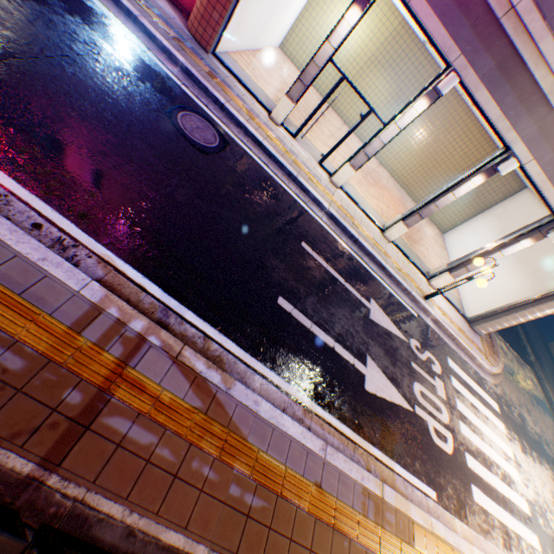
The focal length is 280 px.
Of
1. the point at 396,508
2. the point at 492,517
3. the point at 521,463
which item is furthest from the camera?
the point at 521,463

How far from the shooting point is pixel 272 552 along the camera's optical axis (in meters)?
3.21

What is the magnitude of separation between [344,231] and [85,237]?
706 centimetres

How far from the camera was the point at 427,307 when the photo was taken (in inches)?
389

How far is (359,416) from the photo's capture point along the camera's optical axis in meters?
5.46

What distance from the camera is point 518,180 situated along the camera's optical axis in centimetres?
1435

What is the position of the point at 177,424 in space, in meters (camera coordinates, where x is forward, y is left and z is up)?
(3.21, 1.15, -1.71)

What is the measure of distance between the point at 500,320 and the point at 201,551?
42.4ft

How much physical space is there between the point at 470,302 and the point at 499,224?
5.02 metres

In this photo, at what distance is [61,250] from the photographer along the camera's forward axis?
11.5ft

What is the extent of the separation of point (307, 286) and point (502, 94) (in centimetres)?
706

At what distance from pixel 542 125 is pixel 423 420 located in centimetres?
817

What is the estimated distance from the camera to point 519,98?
702cm

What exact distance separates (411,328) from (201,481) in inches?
302

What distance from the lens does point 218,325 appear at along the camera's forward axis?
443cm

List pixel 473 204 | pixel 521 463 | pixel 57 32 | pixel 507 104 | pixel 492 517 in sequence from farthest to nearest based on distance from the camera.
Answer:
1. pixel 473 204
2. pixel 521 463
3. pixel 507 104
4. pixel 492 517
5. pixel 57 32

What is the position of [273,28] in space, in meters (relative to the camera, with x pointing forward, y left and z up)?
(11.40, 0.12, 10.21)

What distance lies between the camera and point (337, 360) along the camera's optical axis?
19.1 ft

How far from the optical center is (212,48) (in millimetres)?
8305

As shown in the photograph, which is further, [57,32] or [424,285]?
[424,285]

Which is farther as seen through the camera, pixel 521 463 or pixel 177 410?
pixel 521 463

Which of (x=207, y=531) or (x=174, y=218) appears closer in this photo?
(x=207, y=531)

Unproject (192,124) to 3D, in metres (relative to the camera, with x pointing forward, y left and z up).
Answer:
(6.57, 2.00, 3.62)
